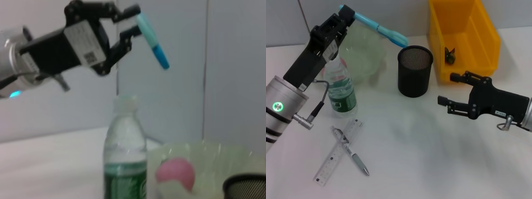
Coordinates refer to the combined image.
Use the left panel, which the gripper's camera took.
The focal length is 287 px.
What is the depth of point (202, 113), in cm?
62.1
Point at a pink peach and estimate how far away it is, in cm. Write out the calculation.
Location: (177, 173)
Edges: (159, 167), (194, 176)
Span in pixels = √((194 − 159)² + (176 − 167)²) = 36 px
Actual span ≈ 5.9 cm
Distance = focal length × actual span ÷ span in pixels = 287 × 5.9 ÷ 36 = 47.0 cm
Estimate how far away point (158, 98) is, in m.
0.755
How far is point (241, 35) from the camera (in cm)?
52.5
